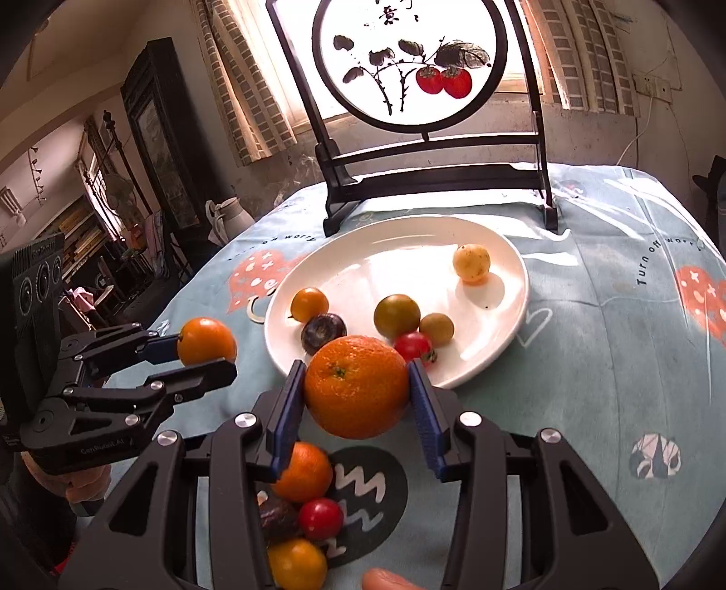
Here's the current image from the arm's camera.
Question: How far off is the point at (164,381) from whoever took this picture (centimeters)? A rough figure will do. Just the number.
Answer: 12

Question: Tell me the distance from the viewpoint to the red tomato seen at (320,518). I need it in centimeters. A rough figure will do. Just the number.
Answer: 12

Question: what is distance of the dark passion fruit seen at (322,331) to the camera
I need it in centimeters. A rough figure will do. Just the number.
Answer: 24

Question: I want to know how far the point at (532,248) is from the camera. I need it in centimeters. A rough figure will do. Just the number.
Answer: 28

